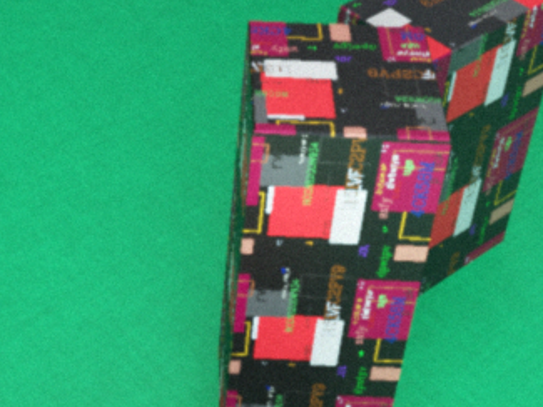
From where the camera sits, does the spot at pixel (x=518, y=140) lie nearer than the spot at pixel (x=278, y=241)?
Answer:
nope
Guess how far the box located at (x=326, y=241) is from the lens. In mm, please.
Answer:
504
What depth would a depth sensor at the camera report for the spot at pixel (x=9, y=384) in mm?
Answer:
621
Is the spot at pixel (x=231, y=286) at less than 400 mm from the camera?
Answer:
nope
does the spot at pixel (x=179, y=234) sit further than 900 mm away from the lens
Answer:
nope
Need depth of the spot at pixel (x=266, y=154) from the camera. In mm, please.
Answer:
474
